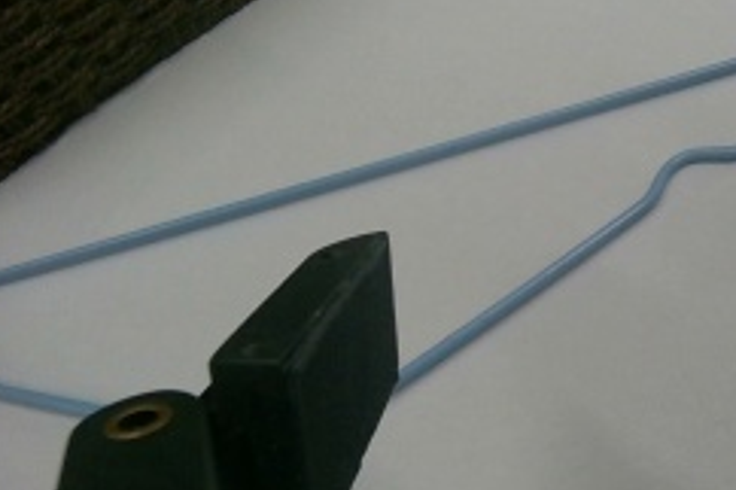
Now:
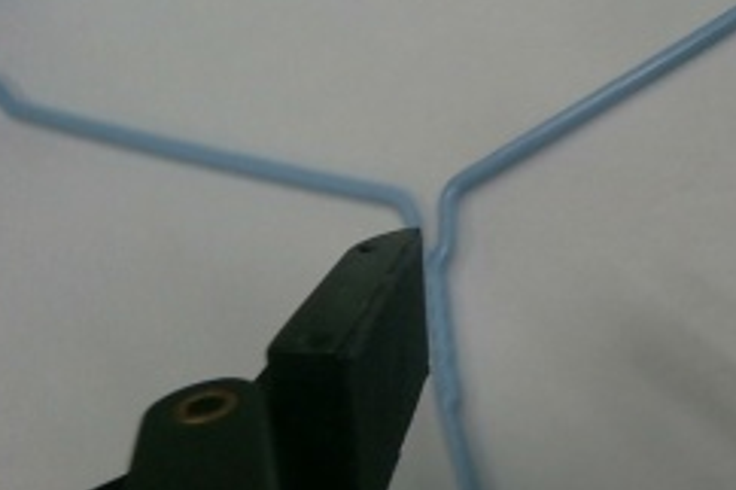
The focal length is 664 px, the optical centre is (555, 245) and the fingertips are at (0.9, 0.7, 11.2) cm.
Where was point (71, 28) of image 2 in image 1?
[42, 317]
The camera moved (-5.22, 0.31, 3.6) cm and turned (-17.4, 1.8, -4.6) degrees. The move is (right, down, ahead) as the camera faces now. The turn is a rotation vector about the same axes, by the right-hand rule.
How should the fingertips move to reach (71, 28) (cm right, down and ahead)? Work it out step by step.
Match in image 1: (42, 317)
Lens distortion: small
With the camera's turn undone = (42, 317) rotated by (17.4, -1.8, 4.6) degrees = (-1, 68)
Shift in x = -1 - 71 = -72 px
Pixels from centre = -1 - 555 = -556 px
Depth = (focal length · move right - pixels from centre · move ahead) / shift = (664 · (-5.22) - (-556) · 3.6) / (-72) = (-3466.08 - (-2001.6)) / (-72) = -1464.48 / (-72) = 20.3 cm
Right of the camera ≈ -15.0 cm
Down from the camera ≈ -6.7 cm
From the fingertips = (right, down, depth) - fingertips = (-15.0, -6.7, 20.3) - (0.9, 0.7, 11.2) = (-15.9, -7.4, 9.1) cm
If I closed now, would that point be between the fingertips? no
